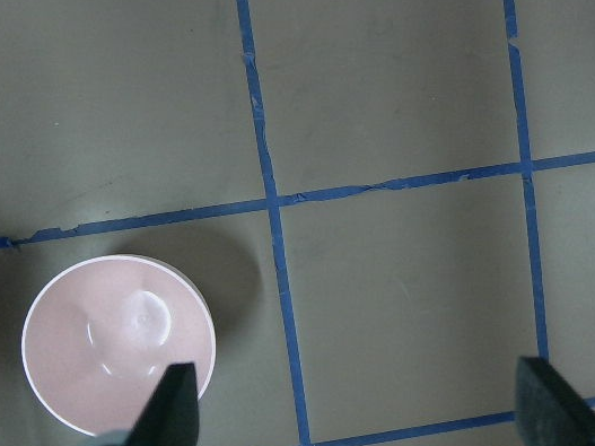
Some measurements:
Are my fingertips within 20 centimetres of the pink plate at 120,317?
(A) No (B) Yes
(A) No
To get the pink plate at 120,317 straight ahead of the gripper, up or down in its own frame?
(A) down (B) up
(A) down
